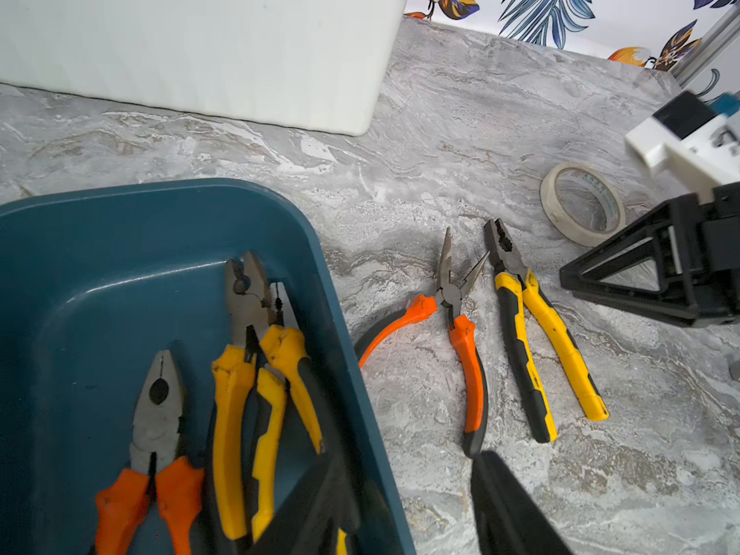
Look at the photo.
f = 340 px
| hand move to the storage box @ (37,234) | 18.3cm to the left, then 3.3cm up, then 9.6cm forward. |
